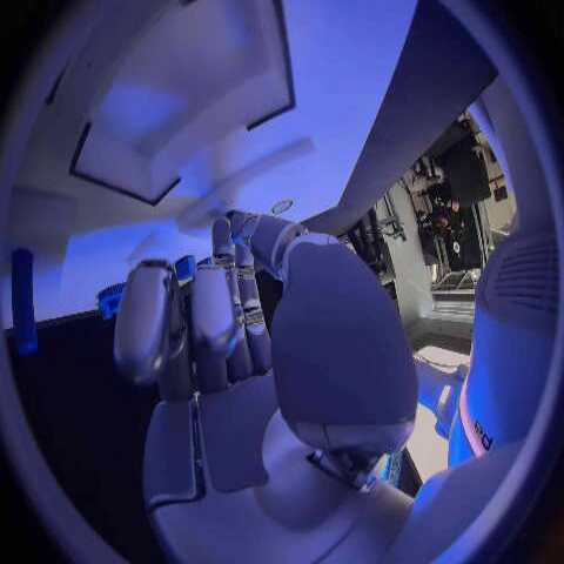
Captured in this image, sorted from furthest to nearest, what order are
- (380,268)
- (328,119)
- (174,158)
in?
(380,268) > (328,119) > (174,158)

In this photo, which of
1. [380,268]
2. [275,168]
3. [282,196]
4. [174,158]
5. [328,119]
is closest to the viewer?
[174,158]

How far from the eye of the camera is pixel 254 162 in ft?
0.274

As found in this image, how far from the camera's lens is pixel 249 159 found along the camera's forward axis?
80 millimetres

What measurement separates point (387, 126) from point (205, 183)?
140 mm

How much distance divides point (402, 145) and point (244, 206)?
0.171m

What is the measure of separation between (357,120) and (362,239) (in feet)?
1.693

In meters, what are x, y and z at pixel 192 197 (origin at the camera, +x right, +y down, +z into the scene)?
(-0.055, -0.043, 0.088)

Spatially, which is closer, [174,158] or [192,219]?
[174,158]

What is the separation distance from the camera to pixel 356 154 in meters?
0.113

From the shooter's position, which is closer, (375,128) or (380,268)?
(375,128)

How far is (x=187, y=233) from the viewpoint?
12.1 cm

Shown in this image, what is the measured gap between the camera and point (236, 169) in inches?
3.27

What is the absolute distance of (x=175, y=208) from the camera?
3.51 inches

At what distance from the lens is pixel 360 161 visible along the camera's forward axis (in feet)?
0.418

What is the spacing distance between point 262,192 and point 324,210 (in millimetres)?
154

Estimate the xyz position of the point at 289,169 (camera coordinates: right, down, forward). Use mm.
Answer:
(9, -65, 105)

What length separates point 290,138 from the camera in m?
0.077

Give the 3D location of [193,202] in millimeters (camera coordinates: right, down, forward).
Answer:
(-56, -42, 92)

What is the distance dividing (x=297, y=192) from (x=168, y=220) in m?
0.114

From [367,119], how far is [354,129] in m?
0.011

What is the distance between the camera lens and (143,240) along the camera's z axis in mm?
98

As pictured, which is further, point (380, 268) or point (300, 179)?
point (380, 268)
